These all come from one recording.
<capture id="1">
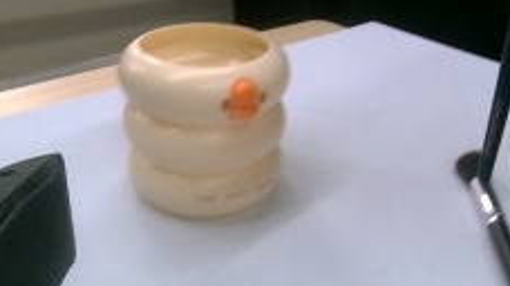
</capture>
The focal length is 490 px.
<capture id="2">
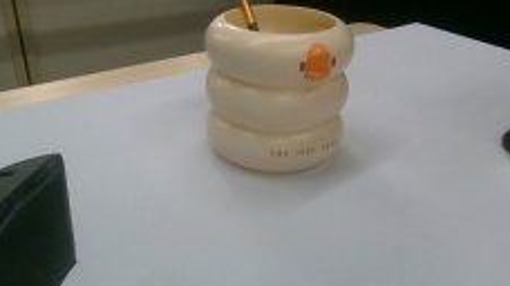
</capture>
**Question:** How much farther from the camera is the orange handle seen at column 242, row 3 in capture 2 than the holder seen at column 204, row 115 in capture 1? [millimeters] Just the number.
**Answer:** 95

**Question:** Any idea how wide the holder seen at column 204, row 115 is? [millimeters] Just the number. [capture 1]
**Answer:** 93

